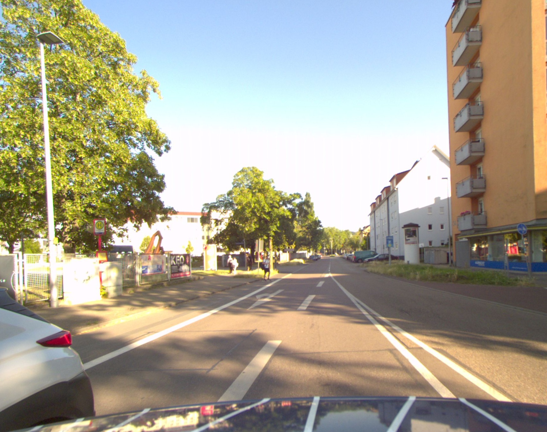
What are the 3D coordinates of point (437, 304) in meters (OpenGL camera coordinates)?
(5.33, -2.84, -8.19)

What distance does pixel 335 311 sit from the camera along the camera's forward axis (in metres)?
8.01

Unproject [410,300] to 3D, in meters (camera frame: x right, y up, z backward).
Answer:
(4.88, -2.98, -9.10)

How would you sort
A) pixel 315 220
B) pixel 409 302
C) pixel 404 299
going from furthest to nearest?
pixel 315 220, pixel 404 299, pixel 409 302

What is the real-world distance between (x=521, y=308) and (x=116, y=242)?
16639 millimetres

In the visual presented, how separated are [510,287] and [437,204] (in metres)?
37.8

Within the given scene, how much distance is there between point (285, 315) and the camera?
7835 mm

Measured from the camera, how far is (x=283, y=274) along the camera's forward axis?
25.6m

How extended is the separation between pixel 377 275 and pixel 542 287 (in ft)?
33.7

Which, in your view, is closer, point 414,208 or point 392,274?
point 392,274

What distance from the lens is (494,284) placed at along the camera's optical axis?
431 inches

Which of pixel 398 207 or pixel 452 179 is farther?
pixel 398 207

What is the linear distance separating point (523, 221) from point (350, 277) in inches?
437

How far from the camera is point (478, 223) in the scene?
19.1 metres

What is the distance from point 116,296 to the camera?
12364 mm

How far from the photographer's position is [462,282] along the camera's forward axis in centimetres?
1223

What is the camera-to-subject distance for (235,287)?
15.9 meters

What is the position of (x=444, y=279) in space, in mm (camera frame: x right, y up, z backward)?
(8725, -3177, -12995)

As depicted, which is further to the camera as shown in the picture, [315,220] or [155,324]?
[315,220]

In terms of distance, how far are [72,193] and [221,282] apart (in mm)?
8718

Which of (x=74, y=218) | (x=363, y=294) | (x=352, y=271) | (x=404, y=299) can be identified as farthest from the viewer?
(x=352, y=271)

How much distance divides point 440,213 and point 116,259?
45.8 m

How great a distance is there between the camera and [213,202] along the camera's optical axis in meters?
44.8
